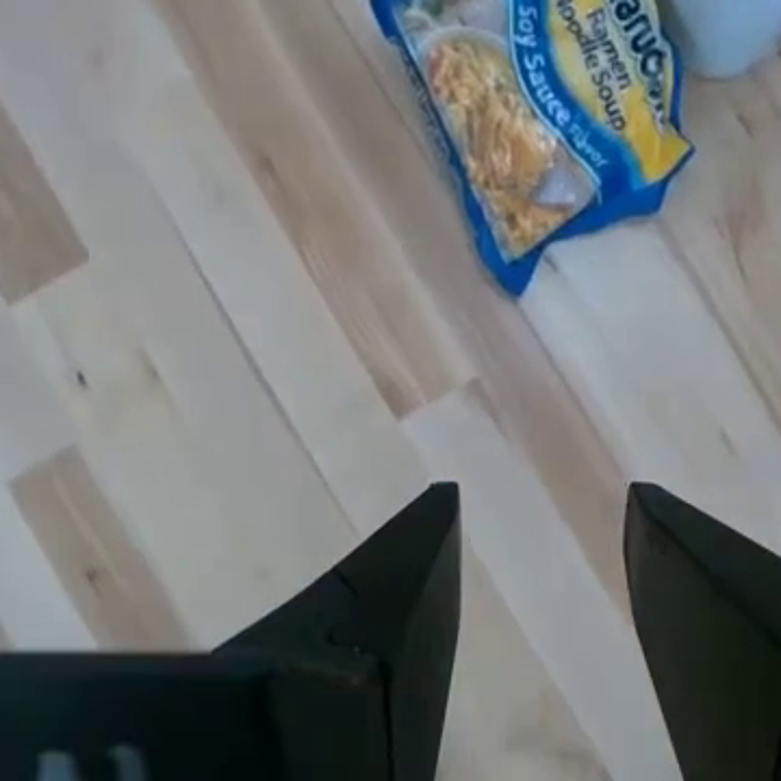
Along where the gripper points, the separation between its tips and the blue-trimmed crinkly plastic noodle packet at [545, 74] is 246 mm.
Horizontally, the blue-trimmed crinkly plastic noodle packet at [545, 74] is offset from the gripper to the right.
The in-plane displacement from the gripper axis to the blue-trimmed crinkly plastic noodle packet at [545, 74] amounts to 19 mm right and 79 mm up.
